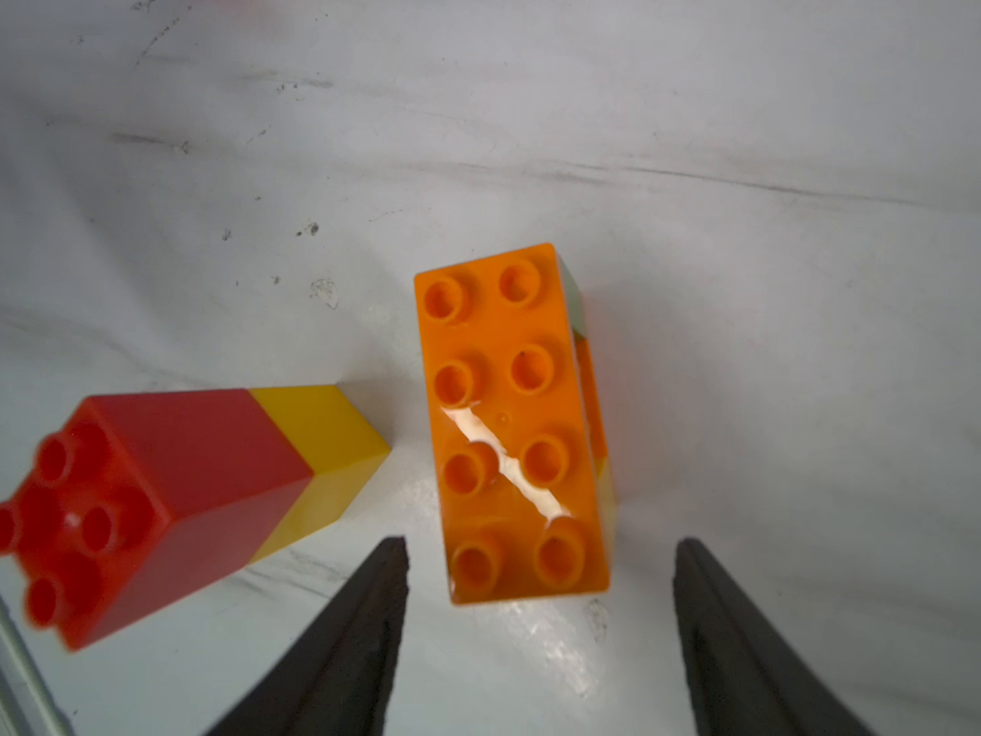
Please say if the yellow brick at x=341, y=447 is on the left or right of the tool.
It's left for the yellow brick at x=341, y=447.
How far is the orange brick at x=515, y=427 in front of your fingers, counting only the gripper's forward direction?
Around 0.5 cm to go.
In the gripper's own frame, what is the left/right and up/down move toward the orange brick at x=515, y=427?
It's 0.5 cm to the left and 3.2 cm up.
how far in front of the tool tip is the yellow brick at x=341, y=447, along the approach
About 4.1 cm, forward only.
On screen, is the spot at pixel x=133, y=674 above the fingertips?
No.
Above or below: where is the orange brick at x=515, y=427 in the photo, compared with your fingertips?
In the photo, the orange brick at x=515, y=427 is above the fingertips.
